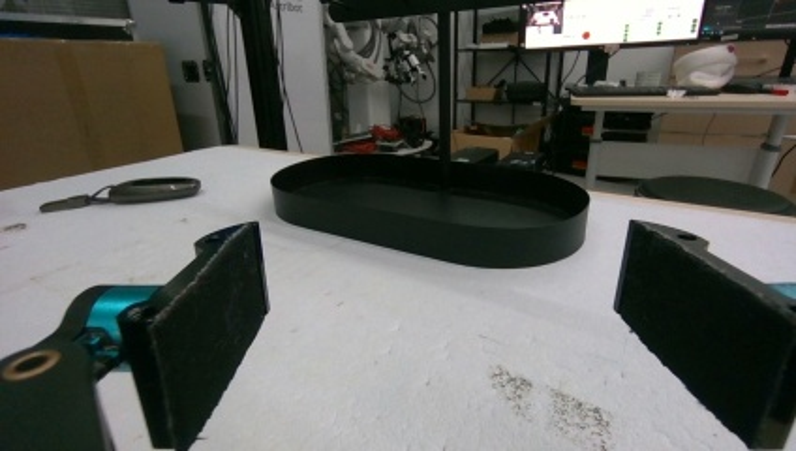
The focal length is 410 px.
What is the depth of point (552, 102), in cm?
298.5
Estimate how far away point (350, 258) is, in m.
0.30
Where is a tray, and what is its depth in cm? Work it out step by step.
Pixel: (474, 215)
Edges: (273, 192), (585, 227)
Apparent size = sqrt((585 - 273)**2 + (227 - 192)**2) = 314 px
Actual size ~ 25.5 cm
Depth = focal length * actual size / apparent size = 410 * 25.5 / 314 = 33.3 cm
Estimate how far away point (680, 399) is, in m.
0.17
